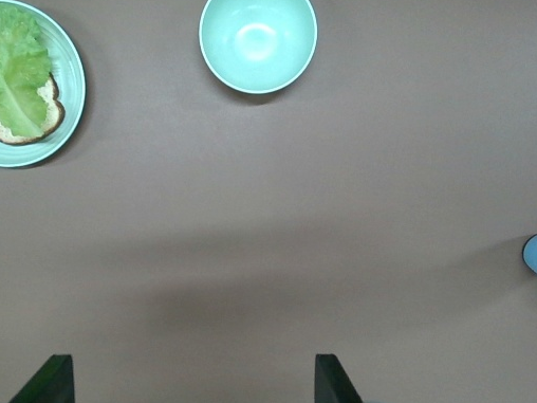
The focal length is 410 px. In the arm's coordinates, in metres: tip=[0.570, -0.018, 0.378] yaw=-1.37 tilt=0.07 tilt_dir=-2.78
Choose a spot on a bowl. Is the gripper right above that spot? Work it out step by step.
Bowl: at (258, 19)
Spot straight below the gripper: (210, 210)
Offset right in the picture ≈ 0.065 m
Offset up in the picture ≈ 0.238 m
Picture right, in the arm's axes = (cos(yaw), sin(yaw)) = (cos(-1.37), sin(-1.37)) = (0.199, -0.980)
Picture up, in the arm's axes = (-sin(yaw), cos(yaw)) = (0.980, 0.199)
Move = offset right * picture right + offset up * picture up = 0.065 * (0.199, -0.980) + 0.238 * (0.980, 0.199) = (0.246, -0.016) m
Goal = tip + move = (0.570, -0.018) + (0.246, -0.016) = (0.816, -0.034) m
Length of the move = sqrt(0.246^2 + (-0.016)^2) = 0.247 m
Lined up (within 0.02 m)? 0.247 >= 0.02, so no
